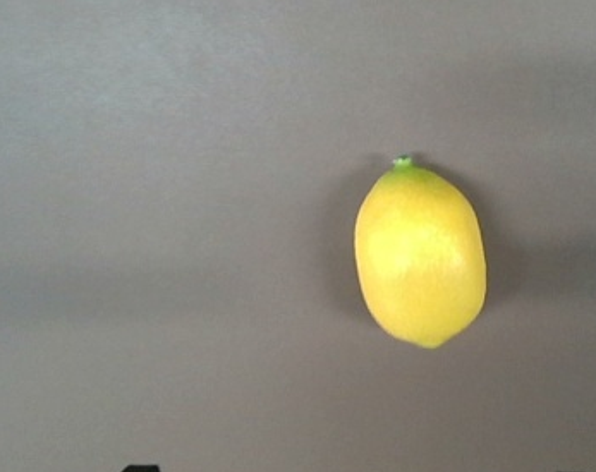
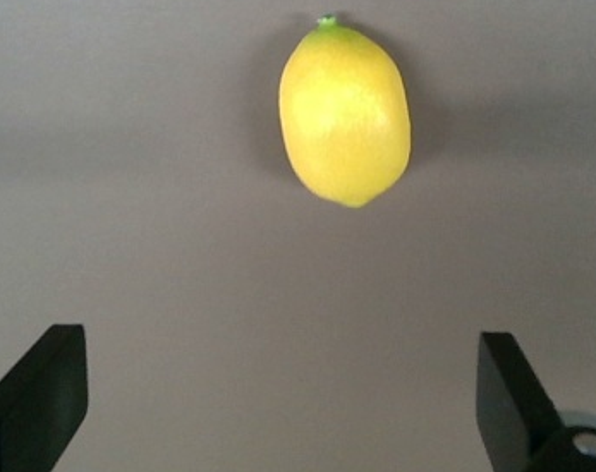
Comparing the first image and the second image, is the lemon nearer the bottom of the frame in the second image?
no
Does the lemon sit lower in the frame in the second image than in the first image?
no
